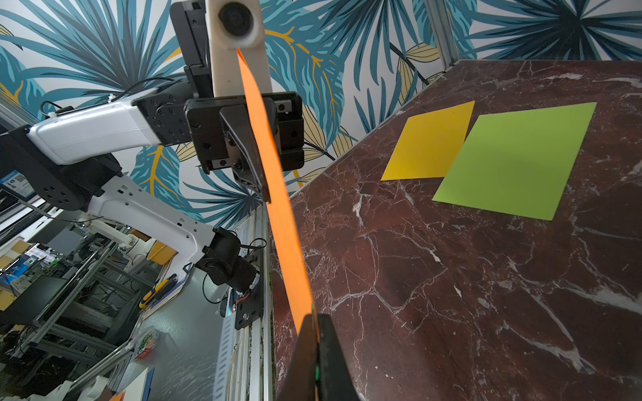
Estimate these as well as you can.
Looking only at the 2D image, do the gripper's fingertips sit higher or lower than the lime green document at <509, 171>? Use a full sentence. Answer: The gripper's fingertips are lower in the 2D image.
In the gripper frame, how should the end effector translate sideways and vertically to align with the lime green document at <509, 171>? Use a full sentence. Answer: It's 294 millimeters to the right and 33 millimeters down in the gripper's frame.
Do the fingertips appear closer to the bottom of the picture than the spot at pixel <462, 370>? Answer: No.
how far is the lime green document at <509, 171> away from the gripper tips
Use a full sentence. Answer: The gap from the gripper tips to the lime green document at <509, 171> is around 397 millimeters.
